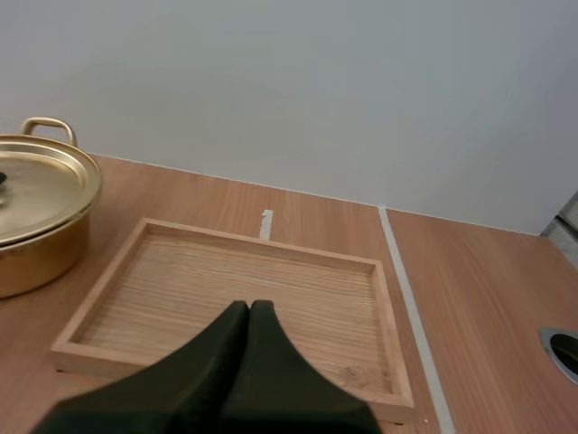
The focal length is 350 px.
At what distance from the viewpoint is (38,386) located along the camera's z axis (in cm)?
24.1

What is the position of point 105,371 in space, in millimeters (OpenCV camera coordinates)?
(-133, 107, 247)

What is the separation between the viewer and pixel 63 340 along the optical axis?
245 mm

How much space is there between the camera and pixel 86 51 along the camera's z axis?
0.406m

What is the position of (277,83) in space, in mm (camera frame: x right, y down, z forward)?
(-16, -163, 416)

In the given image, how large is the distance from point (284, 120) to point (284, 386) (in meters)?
0.415

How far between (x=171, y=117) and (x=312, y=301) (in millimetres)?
298

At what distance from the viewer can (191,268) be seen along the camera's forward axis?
1.124 ft

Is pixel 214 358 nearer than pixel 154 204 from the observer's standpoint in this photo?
Yes

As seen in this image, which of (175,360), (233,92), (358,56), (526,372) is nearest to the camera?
(175,360)

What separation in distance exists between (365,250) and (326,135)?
0.157 m

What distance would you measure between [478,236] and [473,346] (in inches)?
8.45

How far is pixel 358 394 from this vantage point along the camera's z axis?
255 mm

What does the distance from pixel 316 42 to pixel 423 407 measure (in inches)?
14.59

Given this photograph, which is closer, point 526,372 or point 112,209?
point 526,372

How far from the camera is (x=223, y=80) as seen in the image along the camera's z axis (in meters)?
0.418

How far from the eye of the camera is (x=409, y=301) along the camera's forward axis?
37.4 cm

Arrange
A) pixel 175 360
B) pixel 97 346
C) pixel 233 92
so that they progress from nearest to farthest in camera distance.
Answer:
1. pixel 175 360
2. pixel 97 346
3. pixel 233 92

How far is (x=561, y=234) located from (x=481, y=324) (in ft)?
0.880

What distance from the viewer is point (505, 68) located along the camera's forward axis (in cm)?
39.0

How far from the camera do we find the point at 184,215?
1.380ft

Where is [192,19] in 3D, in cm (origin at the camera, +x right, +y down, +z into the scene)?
(-10.7, -21.9, 37.7)

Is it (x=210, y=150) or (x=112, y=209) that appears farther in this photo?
(x=210, y=150)
